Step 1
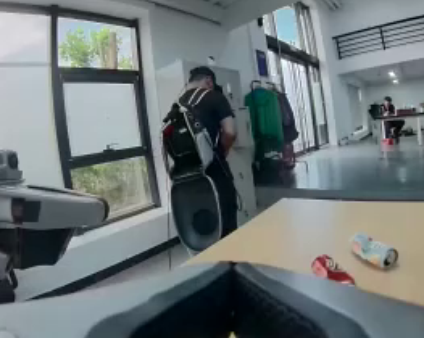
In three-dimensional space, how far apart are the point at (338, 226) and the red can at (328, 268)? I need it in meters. About 0.37 meters.
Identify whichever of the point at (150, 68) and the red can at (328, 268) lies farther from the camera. The point at (150, 68) is the more distant one.
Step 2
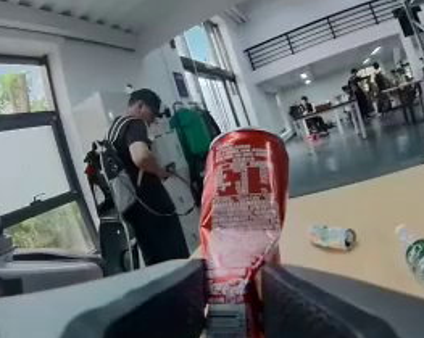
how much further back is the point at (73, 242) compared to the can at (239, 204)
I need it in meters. 2.10 meters, approximately.
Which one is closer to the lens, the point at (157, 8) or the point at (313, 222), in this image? It looks like the point at (313, 222) is nearer.
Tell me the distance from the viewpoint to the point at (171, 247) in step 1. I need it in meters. The point at (171, 247) in step 1 sits about 2.67 meters away.
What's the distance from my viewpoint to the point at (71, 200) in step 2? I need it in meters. The camera is 2.24 meters from the point at (71, 200) in step 2.
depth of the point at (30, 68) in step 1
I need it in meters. 1.70 meters or so.
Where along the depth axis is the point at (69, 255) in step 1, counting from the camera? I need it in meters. Its depth is about 1.87 meters.
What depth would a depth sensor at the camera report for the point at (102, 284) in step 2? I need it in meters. 0.08 meters.
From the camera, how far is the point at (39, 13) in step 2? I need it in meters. 1.69 meters or so.
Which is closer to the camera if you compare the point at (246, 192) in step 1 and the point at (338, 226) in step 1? The closer one is the point at (338, 226) in step 1.
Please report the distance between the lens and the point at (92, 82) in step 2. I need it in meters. About 2.35 meters.
